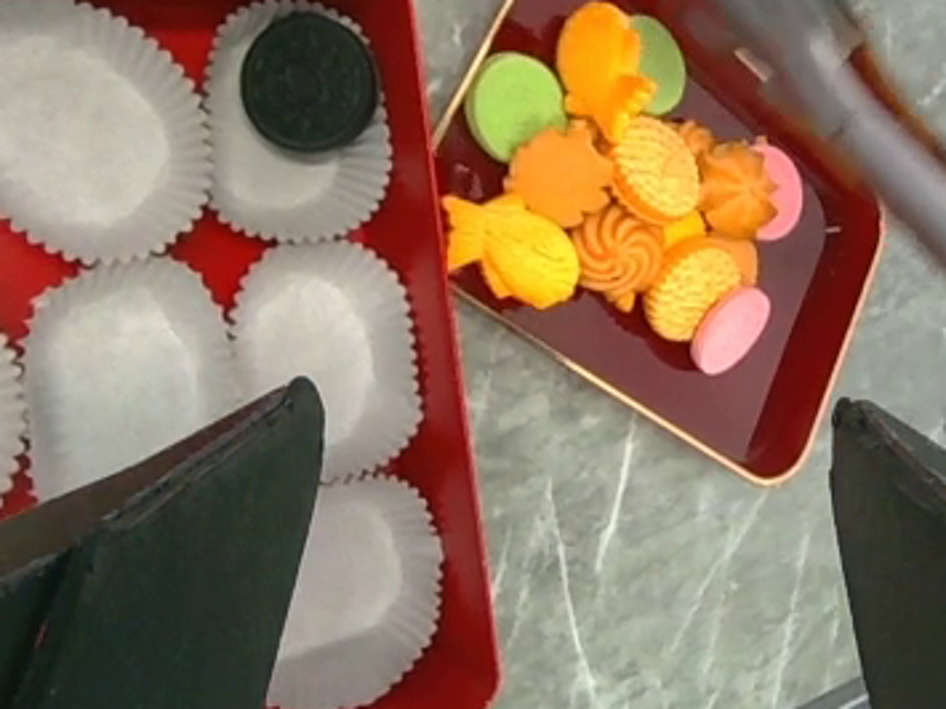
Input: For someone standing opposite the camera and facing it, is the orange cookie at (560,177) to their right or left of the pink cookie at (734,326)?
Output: Right
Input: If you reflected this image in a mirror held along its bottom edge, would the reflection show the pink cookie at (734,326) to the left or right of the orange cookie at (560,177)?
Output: Right
